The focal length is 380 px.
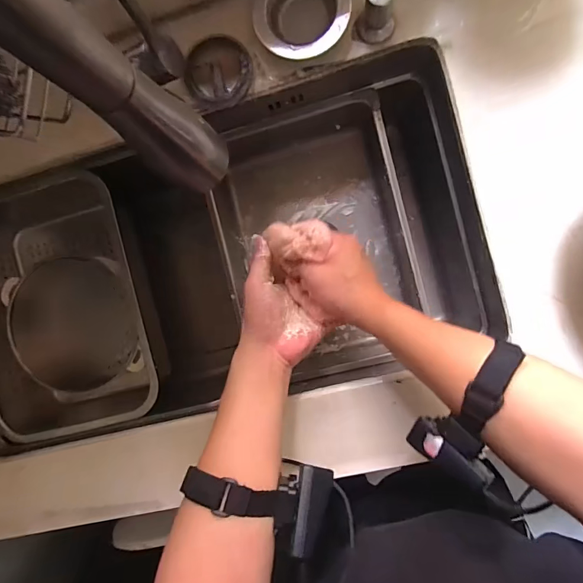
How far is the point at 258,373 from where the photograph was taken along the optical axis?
1.238 ft

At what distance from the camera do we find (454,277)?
590 mm

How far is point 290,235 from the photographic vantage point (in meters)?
0.408

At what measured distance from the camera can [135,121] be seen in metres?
0.191

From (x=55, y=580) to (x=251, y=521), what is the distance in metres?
0.671

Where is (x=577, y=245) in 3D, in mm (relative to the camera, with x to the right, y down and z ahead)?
(313, -51, 416)

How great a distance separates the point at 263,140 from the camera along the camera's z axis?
1.946 ft

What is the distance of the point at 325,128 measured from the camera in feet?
1.878

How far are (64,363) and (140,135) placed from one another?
0.547 m

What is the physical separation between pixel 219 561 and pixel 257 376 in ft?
0.490

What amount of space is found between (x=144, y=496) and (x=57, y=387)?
229 millimetres

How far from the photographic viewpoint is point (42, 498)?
51.5cm

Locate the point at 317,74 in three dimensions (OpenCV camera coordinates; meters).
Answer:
(0.031, -0.255, 0.451)

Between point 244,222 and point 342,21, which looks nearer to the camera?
point 342,21

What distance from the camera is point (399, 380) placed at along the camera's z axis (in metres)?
0.450

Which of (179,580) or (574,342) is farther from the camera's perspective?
(574,342)

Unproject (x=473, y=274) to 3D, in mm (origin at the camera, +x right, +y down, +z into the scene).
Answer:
(238, -23, 499)

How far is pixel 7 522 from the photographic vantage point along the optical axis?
516 millimetres

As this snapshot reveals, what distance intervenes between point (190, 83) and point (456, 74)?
0.998 feet

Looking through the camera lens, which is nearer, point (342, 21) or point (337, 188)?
point (342, 21)

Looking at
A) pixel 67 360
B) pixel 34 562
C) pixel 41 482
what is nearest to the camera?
pixel 41 482

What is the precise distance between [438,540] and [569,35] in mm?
527

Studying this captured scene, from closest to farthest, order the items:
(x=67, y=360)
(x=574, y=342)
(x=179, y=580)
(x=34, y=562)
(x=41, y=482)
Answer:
(x=179, y=580), (x=574, y=342), (x=41, y=482), (x=67, y=360), (x=34, y=562)
